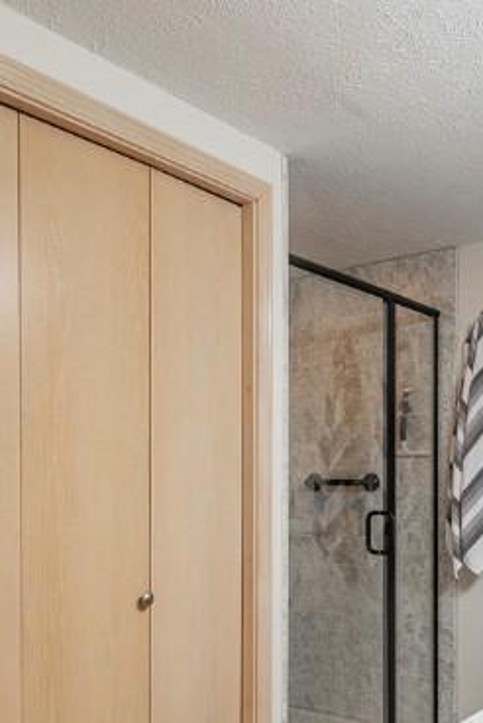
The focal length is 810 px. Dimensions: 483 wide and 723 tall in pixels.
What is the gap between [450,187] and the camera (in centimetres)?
278

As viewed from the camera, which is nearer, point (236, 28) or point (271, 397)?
point (236, 28)

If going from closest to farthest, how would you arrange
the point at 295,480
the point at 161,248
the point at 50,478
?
the point at 50,478
the point at 161,248
the point at 295,480

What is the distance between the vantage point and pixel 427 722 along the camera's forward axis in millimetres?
3189

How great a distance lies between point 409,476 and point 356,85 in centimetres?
178

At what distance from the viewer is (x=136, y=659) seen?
6.13ft

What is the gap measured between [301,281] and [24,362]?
4.58ft

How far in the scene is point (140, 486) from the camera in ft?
6.37

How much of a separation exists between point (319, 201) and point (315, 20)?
3.61 feet

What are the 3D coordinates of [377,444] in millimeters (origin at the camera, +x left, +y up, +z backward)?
(-531, -330, -3144)

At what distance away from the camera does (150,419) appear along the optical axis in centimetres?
199

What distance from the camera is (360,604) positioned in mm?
3032

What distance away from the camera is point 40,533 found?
5.57ft

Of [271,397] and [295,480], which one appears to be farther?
[295,480]

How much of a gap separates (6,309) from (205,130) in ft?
2.61

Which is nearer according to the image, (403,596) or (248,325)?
(248,325)

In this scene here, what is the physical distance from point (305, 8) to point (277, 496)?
1195 mm

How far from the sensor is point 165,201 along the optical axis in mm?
2128

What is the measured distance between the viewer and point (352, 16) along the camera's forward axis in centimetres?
181

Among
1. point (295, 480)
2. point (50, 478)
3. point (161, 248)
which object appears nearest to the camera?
point (50, 478)

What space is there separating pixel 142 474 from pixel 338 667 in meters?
1.49

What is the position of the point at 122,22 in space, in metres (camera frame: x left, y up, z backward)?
(0.24, 0.67, -1.82)

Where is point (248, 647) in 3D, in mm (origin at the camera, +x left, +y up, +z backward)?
(-19, -798, -2170)
